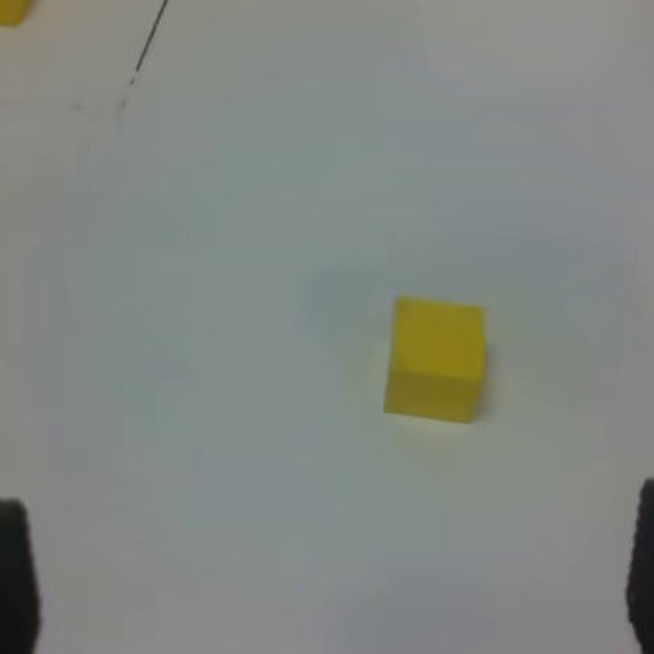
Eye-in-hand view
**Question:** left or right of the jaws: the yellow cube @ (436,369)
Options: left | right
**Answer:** right

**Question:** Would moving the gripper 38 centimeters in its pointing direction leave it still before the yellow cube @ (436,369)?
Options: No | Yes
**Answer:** No

